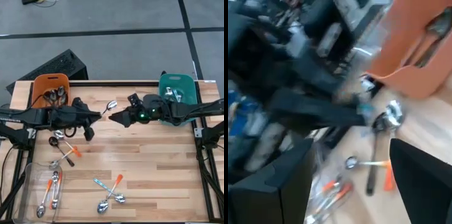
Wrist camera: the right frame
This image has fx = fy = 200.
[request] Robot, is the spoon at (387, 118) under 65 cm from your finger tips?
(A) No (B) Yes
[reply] B
